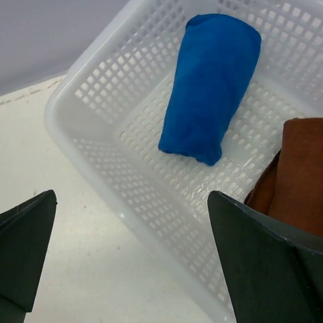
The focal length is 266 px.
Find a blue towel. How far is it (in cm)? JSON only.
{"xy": [213, 83], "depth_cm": 27.1}
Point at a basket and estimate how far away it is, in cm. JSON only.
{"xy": [51, 118], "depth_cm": 28.9}
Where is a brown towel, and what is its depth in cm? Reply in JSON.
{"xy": [310, 175], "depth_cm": 23.5}
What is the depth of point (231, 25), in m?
0.273
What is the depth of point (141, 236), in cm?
23.5
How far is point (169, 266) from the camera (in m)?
0.224
